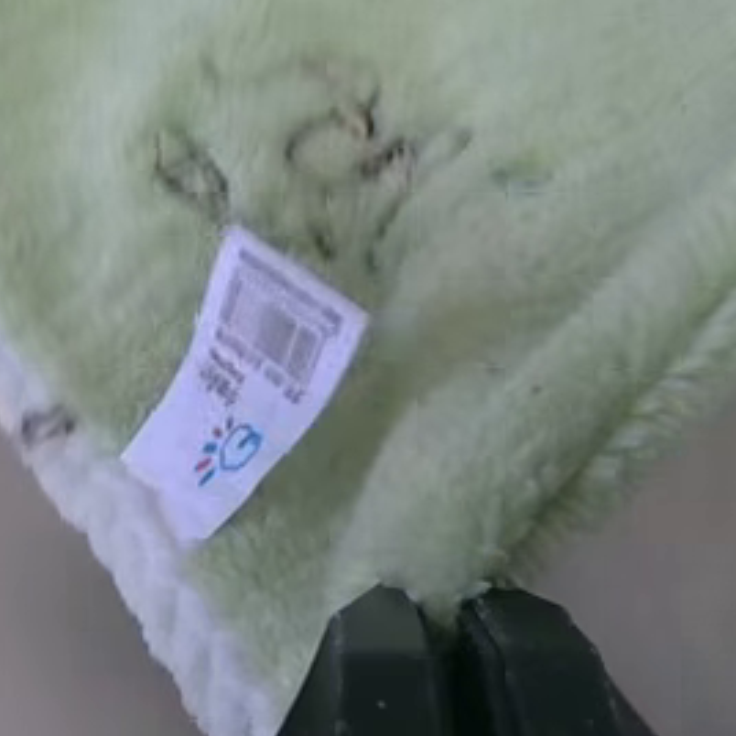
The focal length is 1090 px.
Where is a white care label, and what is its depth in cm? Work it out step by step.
Position in the image: (245, 385)
Endpoints: (177, 536), (301, 267)
Size in pixels = sqrt((301 - 177)^2 + (536 - 267)^2) = 296 px
Actual size: about 3.5 cm
Depth = focal length * actual size / size in pixels = 1090 * 3.5 / 296 = 12.9 cm
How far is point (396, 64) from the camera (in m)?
0.156
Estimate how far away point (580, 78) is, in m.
0.151
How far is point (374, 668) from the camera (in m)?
0.076
